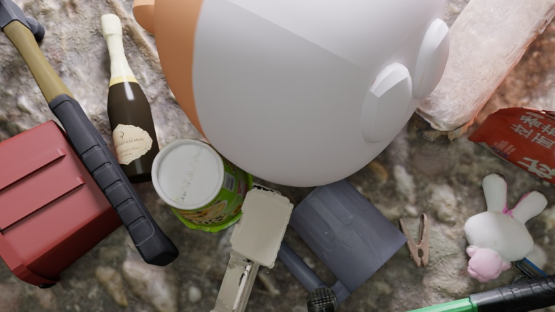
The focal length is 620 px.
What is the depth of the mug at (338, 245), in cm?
66.7
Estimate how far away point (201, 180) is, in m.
0.600
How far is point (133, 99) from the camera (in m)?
0.661
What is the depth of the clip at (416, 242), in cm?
68.8
